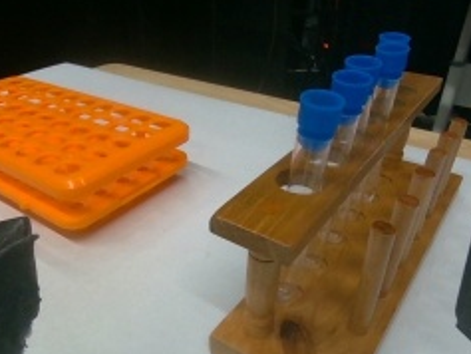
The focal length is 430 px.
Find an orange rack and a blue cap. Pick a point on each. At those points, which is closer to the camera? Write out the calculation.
Orange rack: pixel (70, 152), depth ~ 31.4 cm
Blue cap: pixel (320, 102), depth ~ 16.4 cm
Comparison: 16.4 < 31.4
Closer to the camera: blue cap
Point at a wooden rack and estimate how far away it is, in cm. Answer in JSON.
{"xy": [301, 343], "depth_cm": 20.1}
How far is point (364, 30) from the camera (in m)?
1.79
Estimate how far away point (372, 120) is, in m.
0.24
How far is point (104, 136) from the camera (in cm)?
32.9
